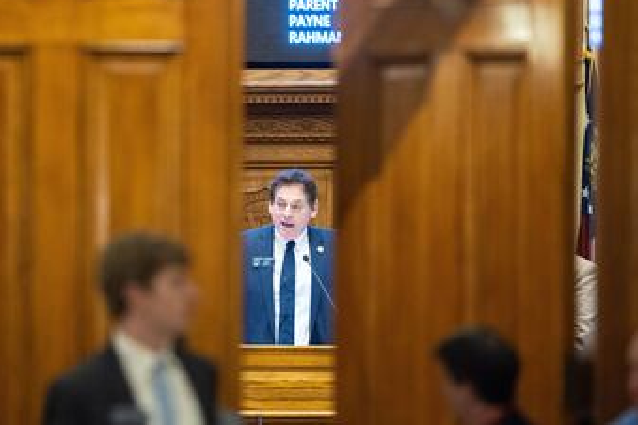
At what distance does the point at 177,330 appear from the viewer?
9014 millimetres

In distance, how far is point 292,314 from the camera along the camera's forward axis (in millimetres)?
17517

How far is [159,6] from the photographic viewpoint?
1071 cm

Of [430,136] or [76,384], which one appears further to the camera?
[430,136]

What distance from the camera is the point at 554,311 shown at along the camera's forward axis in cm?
1066

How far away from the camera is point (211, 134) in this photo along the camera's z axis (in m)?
10.7

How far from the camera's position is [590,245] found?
18840 millimetres

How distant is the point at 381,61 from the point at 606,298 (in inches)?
35.7

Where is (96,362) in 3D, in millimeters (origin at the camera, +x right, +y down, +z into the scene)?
(-473, 319, 9013)

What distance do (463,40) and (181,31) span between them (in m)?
0.72

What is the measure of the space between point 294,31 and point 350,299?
31.3 feet

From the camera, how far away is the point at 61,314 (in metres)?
10.7

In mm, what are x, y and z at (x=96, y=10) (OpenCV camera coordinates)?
(-562, -512, 10697)

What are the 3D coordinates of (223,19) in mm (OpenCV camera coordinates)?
(-243, -489, 10723)

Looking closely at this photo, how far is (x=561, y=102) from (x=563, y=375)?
689 millimetres

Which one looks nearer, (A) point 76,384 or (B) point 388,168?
(A) point 76,384

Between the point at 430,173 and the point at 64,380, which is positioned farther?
the point at 430,173

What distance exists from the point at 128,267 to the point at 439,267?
1.92 meters

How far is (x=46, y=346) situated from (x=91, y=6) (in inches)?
34.2

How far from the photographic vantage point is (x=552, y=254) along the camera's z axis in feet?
35.1

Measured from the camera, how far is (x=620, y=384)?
1043 centimetres
